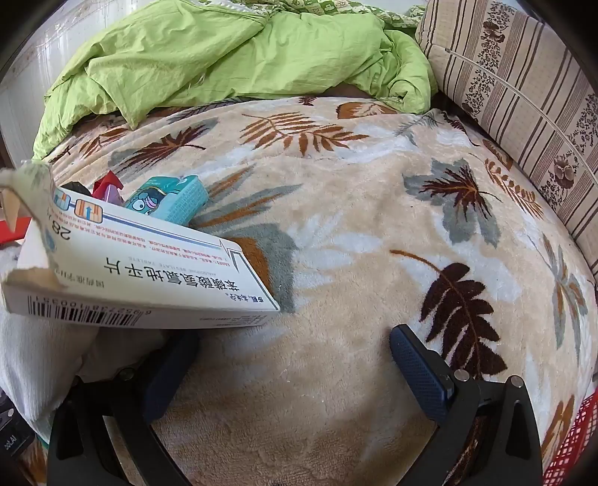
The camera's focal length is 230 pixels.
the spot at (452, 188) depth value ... 19.1 cm.
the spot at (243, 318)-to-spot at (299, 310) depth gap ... 2.0 cm.
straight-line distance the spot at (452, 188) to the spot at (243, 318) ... 23.1 cm.
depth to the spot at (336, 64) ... 33.3 cm.
